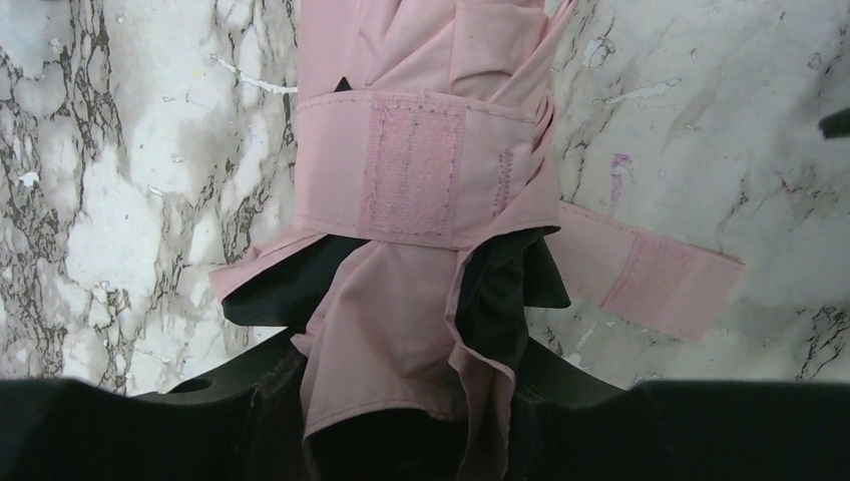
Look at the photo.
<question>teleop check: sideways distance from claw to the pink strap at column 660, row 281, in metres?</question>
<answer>Something like 0.082 m to the right.</answer>
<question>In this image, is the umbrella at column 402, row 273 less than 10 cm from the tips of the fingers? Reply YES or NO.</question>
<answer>YES</answer>
